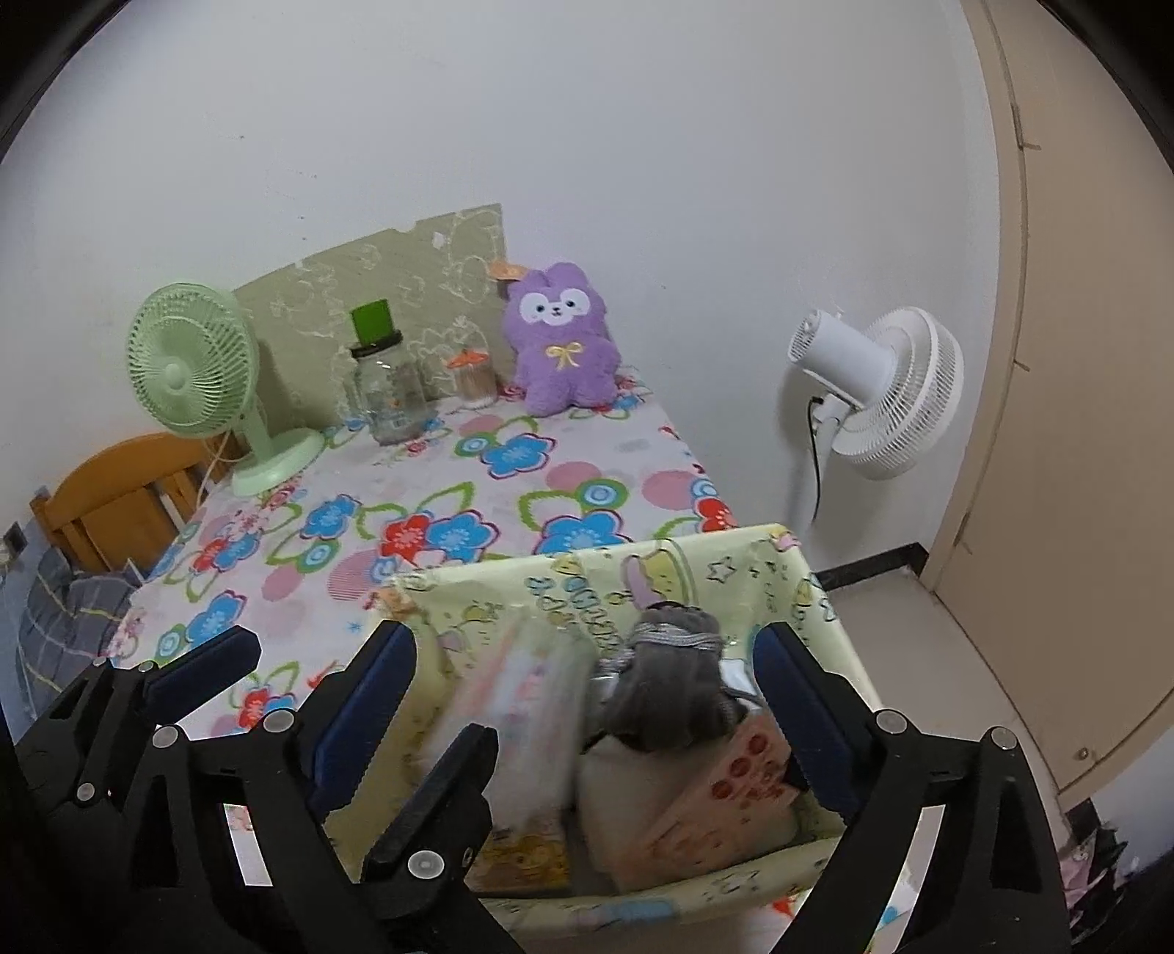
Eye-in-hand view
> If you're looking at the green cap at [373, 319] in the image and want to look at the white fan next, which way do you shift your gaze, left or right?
right
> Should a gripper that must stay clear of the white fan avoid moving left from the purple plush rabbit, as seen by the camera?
no
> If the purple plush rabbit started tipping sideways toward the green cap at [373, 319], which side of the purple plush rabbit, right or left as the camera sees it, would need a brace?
left
